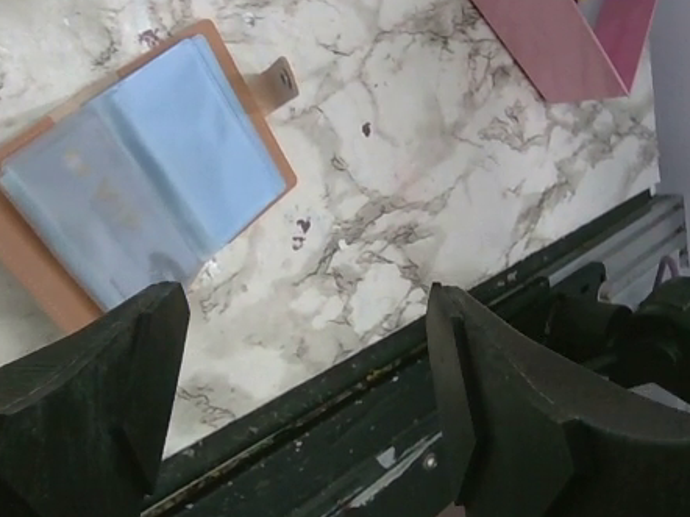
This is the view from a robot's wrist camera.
How far left/right must the TCP travel to sit in line with the pink tray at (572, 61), in centimetres?

right by 19.2

Give the along-axis distance from the fingertip plane to the pink tray. Answer in centimetres. Digits only.

31.7

